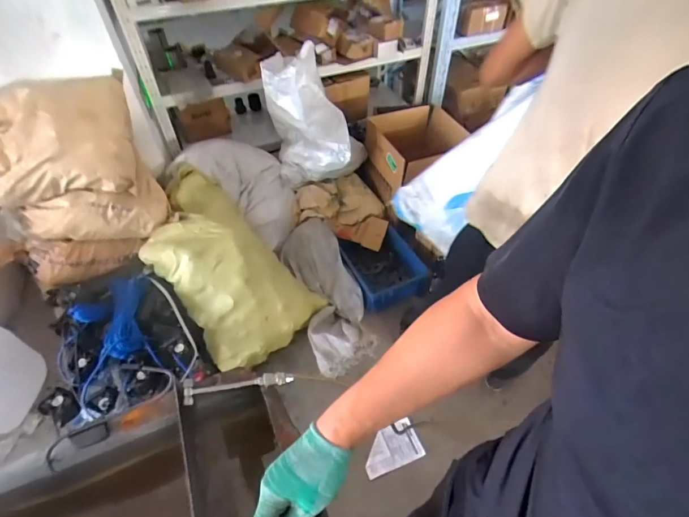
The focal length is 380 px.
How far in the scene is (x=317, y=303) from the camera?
1.481 m

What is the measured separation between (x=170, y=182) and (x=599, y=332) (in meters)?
1.672

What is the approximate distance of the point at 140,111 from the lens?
57.19 inches

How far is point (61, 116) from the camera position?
116.3 cm

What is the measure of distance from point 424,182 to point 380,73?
130.2 cm

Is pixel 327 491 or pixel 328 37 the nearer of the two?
pixel 327 491

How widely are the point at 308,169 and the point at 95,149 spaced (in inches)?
32.84

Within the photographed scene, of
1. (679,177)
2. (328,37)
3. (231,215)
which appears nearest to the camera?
(679,177)

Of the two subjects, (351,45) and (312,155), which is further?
(351,45)

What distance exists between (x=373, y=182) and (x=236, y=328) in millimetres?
959

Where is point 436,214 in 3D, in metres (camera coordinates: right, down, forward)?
(0.281, -0.134, 1.165)

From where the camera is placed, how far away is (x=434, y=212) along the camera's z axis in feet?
3.842

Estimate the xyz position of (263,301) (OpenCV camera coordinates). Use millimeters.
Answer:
(-282, 149, 1323)

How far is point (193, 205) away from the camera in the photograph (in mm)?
1572

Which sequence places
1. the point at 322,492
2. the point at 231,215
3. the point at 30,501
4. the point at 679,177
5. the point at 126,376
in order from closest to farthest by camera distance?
the point at 679,177 → the point at 322,492 → the point at 30,501 → the point at 126,376 → the point at 231,215

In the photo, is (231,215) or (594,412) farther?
(231,215)

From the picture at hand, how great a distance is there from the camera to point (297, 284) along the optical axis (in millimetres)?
1536

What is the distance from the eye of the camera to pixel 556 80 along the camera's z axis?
0.652 m

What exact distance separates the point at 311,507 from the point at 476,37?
2.281 m

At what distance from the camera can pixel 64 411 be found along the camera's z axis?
114.5 centimetres

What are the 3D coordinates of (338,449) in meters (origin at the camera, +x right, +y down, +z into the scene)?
(-0.007, 0.210, 0.418)

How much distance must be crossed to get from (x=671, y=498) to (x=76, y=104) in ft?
4.882

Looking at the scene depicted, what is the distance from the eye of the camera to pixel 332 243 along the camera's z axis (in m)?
1.611
